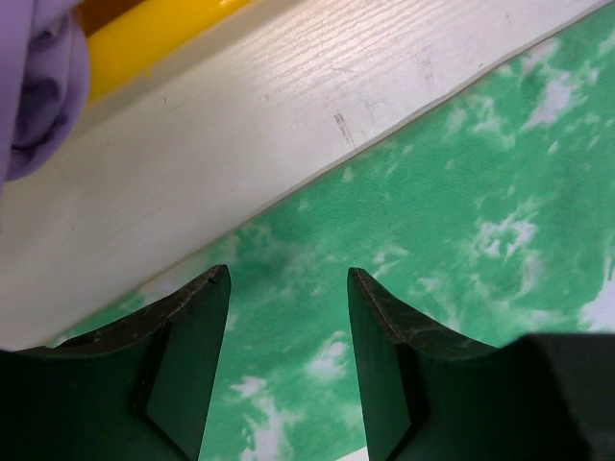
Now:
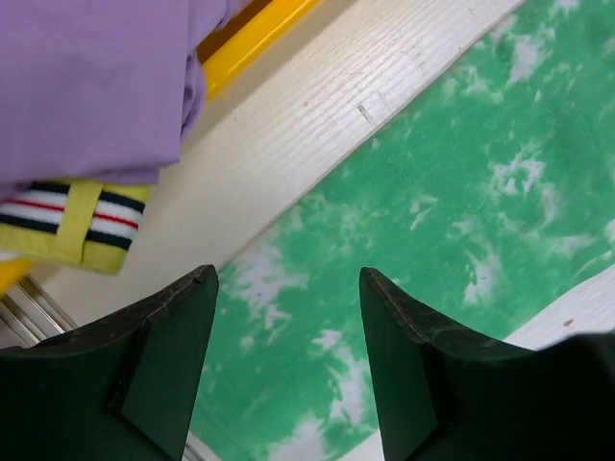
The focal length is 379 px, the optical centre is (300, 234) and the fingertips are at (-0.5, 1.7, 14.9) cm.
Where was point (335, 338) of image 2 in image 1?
[258, 386]
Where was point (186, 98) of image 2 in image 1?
[45, 98]
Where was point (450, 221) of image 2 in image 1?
[416, 276]
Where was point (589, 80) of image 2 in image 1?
[614, 141]
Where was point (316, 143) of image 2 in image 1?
[272, 154]
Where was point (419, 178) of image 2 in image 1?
[392, 225]
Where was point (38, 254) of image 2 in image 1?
out of view
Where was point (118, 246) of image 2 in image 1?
out of view
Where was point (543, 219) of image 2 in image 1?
[518, 288]
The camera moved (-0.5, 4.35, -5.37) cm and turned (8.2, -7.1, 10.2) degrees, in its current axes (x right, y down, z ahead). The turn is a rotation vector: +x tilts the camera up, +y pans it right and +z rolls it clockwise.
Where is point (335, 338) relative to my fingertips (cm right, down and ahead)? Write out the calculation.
Same point in image 1: (258, 386)
Lens distortion: small
Without the rotation = (258, 386) rotated by (-8.2, 7.1, -10.2) degrees = (338, 454)
Disparity in y = 454 - 338 = 116 px
Pixels from centre = 454 - 234 = 220 px
Depth = (focal length * move down - pixels from centre * move ahead) / disparity = (379 * 4.35 - 220 * (-5.37)) / 116 = (1648.65 - (-1181.4)) / 116 = 2830.05 / 116 = 24.4 cm
Right of the camera = (x - centre x) * depth / focal length = (335 - 300) * 24.4 / 379 = 2.3 cm
Down from the camera = (y - centre y) * depth / focal length = (338 - 234) * 24.4 / 379 = 6.7 cm
Offset = (right, down, depth) - fingertips = (2.3, 6.7, 24.4) - (-0.5, 1.7, 14.9) = (2.8, 5.0, 9.5) cm
If I closed now, would that point be between the fingertips? no
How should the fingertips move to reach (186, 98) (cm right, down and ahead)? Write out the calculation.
Same point in image 1: (45, 98)
Lens distortion: small
Without the rotation = (45, 98) rotated by (-8.2, 7.1, -10.2) degrees = (101, 202)
Disparity in y = 202 - 98 = 104 px
Pixels from centre = 202 - 234 = -32 px
Depth = (focal length * move down - pixels from centre * move ahead) / disparity = (379 * 4.35 - (-32) * (-5.37)) / 104 = (1648.65 - 171.84) / 104 = 1476.81 / 104 = 14.2 cm
Right of the camera = (x - centre x) * depth / focal length = (186 - 300) * 14.2 / 379 = -4.3 cm
Down from the camera = (y - centre y) * depth / focal length = (98 - 234) * 14.2 / 379 = -5.1 cm
Offset = (right, down, depth) - fingertips = (-4.3, -5.1, 14.2) - (-0.5, 1.7, 14.9) = (-3.8, -6.8, -0.7) cm
If I closed now, would that point be between the fingertips? no
